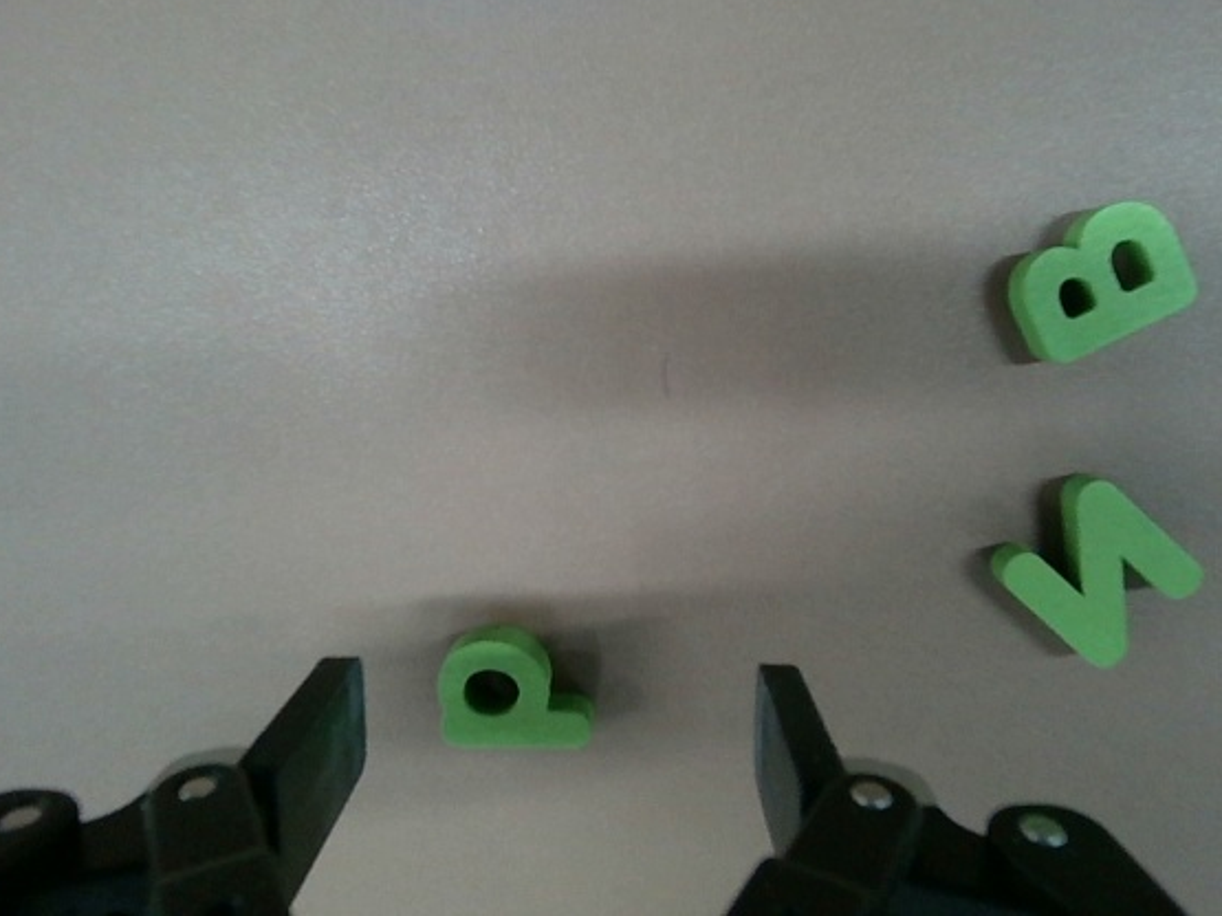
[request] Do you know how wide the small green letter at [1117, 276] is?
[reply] 3.3 centimeters.
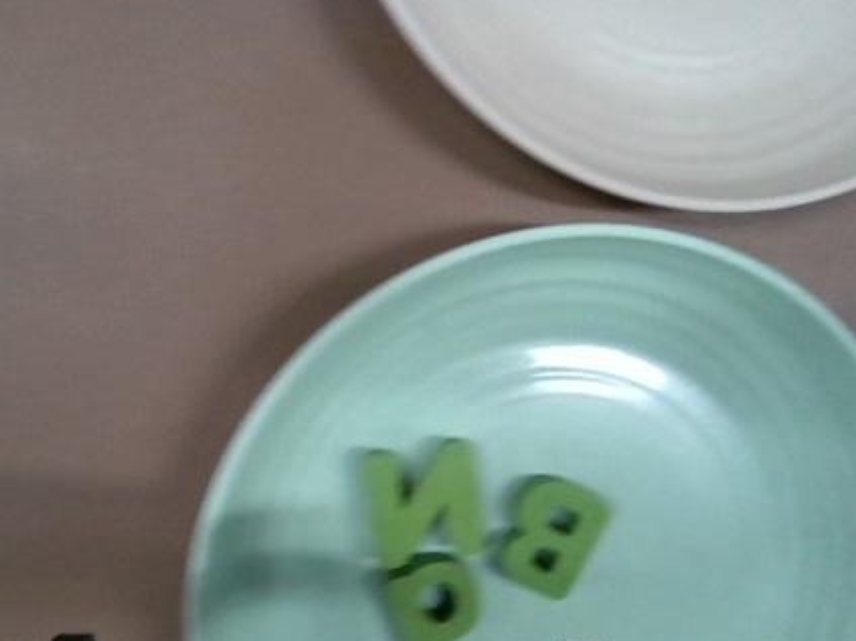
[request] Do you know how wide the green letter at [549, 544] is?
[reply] 2.3 centimeters.
